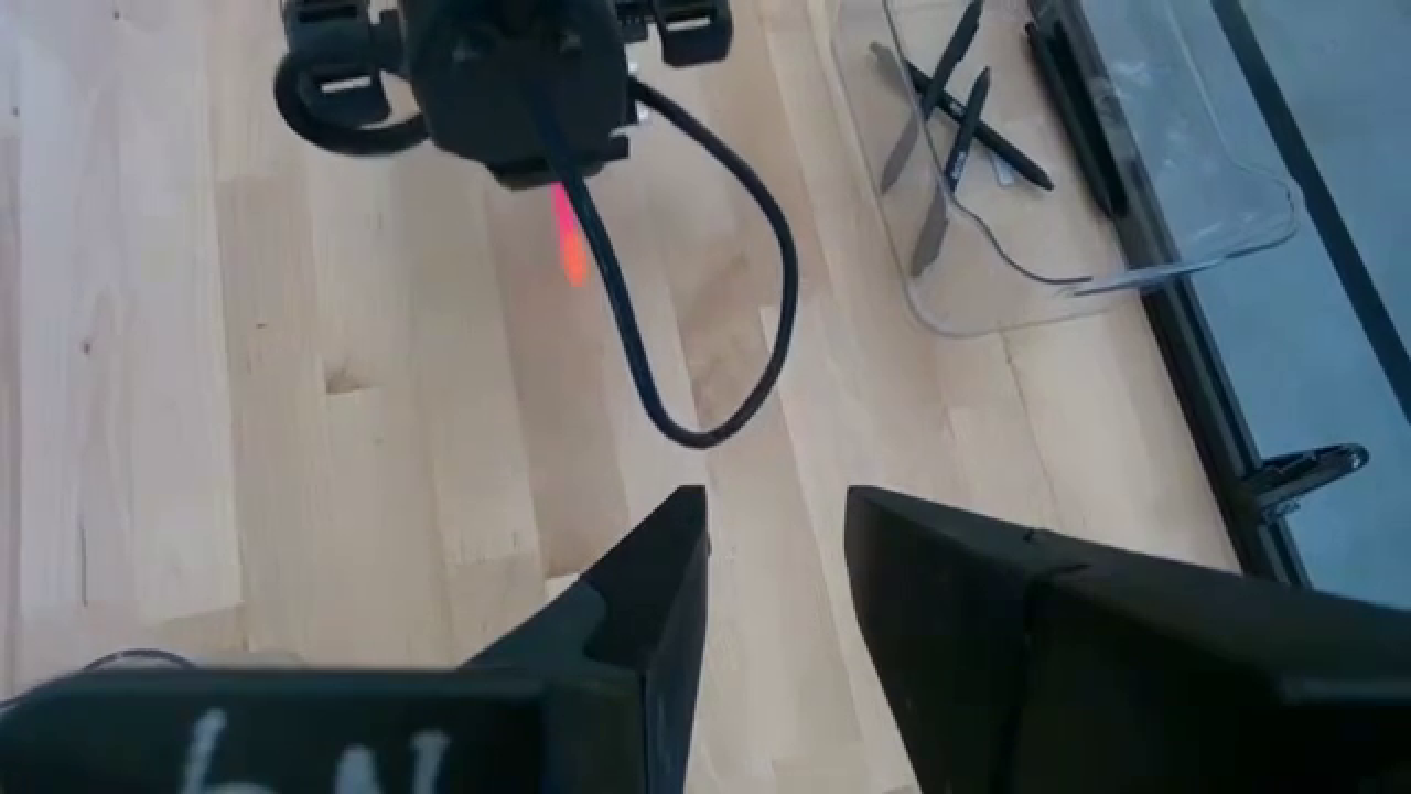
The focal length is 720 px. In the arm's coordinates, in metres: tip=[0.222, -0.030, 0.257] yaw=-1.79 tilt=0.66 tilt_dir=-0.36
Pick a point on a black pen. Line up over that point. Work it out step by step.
Black pen: at (905, 153)
Where the gripper would land: (663, 584)
Offset right in the image ~ 0.149 m
Offset up in the image ~ 0.265 m
Image right, in the arm's axes = (cos(yaw), sin(yaw)) = (cos(-1.79), sin(-1.79)) = (-0.217, -0.976)
Image up, in the arm's axes = (-sin(yaw), cos(yaw)) = (0.976, -0.217)
Move = offset right * image right + offset up * image up = 0.149 * (-0.217, -0.976) + 0.265 * (0.976, -0.217) = (0.226, -0.203) m
Target = tip + move = (0.222, -0.030) + (0.226, -0.203) = (0.448, -0.233) m
Distance to move = sqrt(0.226**2 + (-0.203)**2) = 0.304 m
Lined up already (within 0.02 m)? 0.304 >= 0.02, so no
